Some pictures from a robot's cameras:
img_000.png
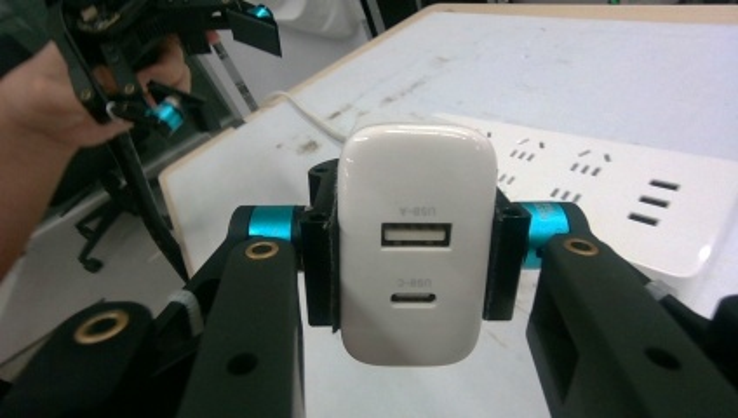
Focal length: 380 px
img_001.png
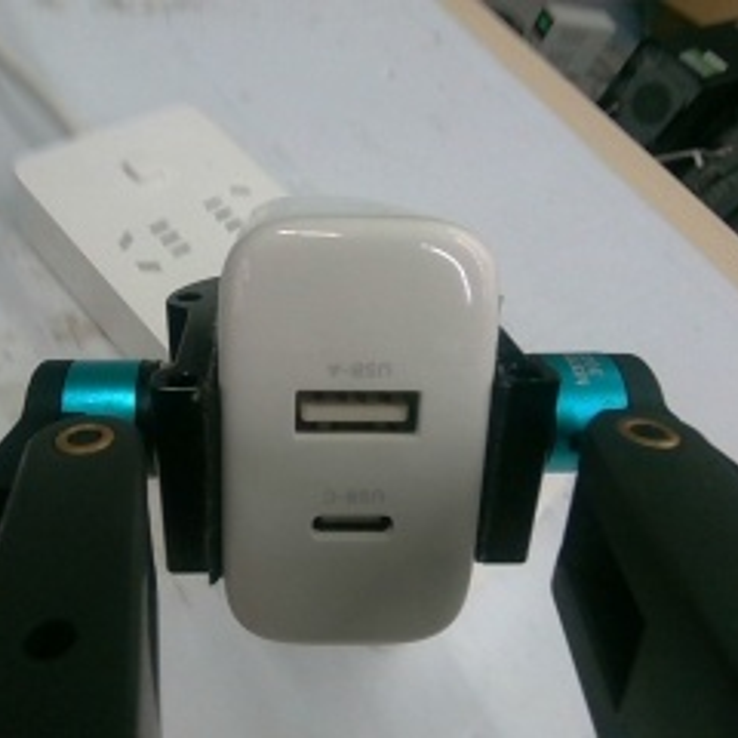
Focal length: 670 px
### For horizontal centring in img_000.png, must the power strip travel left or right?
left

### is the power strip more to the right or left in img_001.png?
left

